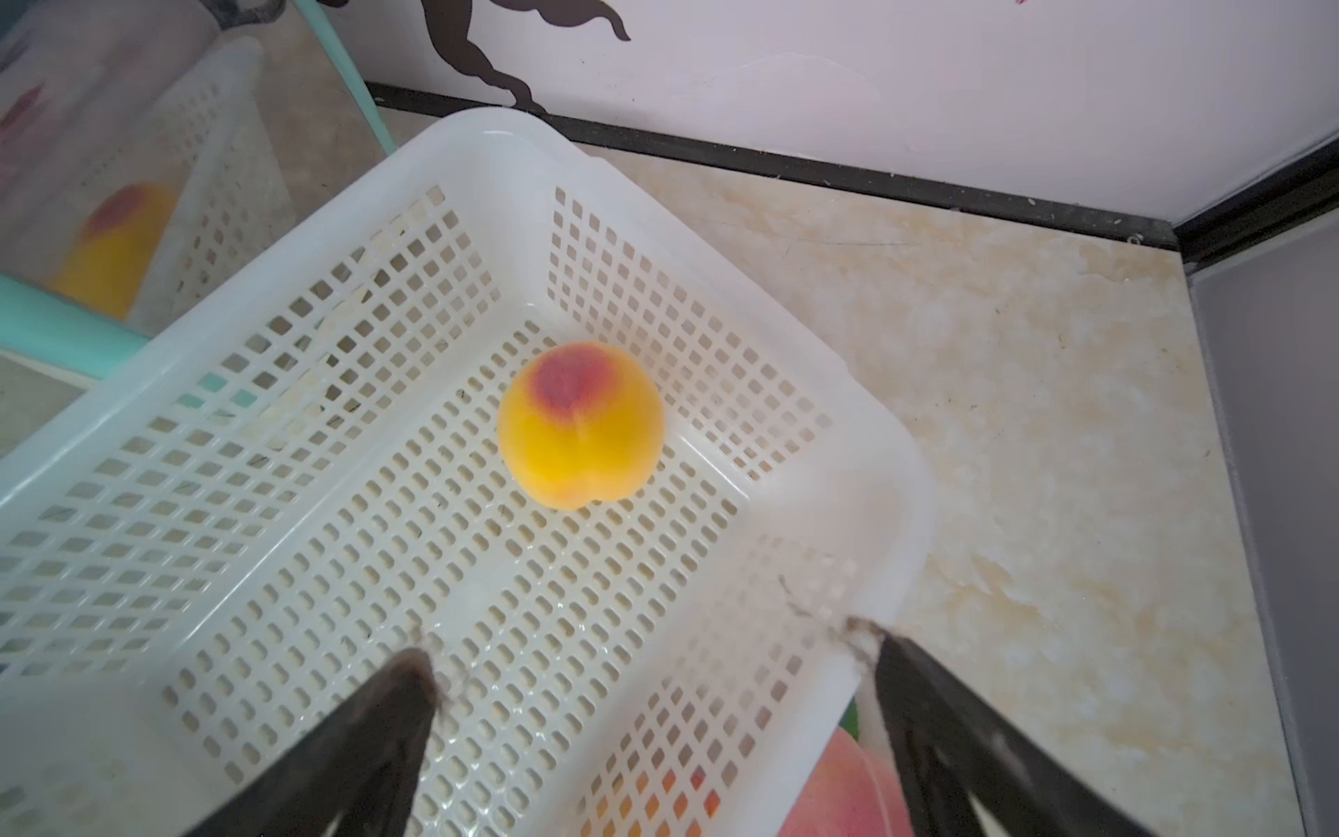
the yellow peach located at column 583, row 411 width estimate - 0.079 meters
the white basket located at column 267, row 515 depth - 0.238 meters
the yellow peach located at column 583, row 411 camera distance - 0.208 meters
